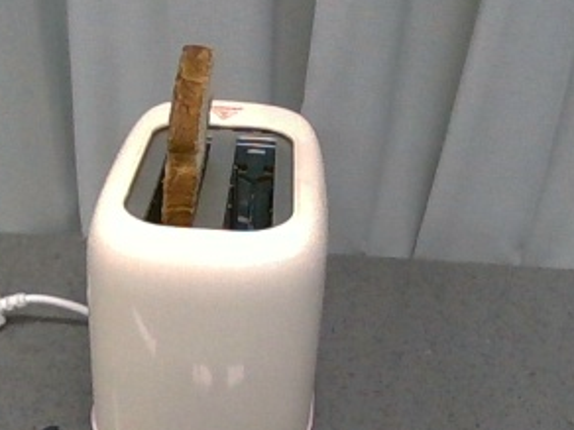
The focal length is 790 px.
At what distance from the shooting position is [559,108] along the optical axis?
64.4 centimetres

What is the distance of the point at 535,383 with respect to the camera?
0.564 metres

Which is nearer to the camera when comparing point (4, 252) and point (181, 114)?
point (181, 114)

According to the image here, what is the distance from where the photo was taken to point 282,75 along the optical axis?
2.154 feet

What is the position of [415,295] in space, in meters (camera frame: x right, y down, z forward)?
(0.108, 0.068, 0.661)

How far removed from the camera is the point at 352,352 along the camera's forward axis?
58.0cm

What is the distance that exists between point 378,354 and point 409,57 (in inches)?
9.22

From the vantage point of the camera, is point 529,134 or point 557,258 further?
point 557,258

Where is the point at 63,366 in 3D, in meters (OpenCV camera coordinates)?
(-0.156, 0.106, 0.536)

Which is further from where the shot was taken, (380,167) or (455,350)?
(380,167)

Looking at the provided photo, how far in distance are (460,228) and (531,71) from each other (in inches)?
5.72

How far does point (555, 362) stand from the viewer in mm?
589

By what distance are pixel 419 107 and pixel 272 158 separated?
0.642ft

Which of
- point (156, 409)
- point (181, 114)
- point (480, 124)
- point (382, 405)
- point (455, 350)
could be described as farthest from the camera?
point (480, 124)

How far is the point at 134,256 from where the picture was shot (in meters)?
0.381

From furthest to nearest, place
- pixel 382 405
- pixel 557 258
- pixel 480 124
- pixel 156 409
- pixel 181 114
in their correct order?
pixel 557 258 → pixel 480 124 → pixel 382 405 → pixel 156 409 → pixel 181 114

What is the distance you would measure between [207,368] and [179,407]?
3.0cm

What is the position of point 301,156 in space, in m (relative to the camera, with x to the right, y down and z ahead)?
(0.009, -0.034, 0.480)

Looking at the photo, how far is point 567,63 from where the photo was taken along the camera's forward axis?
62.5 centimetres

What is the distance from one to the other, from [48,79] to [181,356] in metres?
0.344

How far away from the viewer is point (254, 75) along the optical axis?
0.638 metres

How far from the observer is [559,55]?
0.621m

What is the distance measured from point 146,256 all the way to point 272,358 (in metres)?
0.085
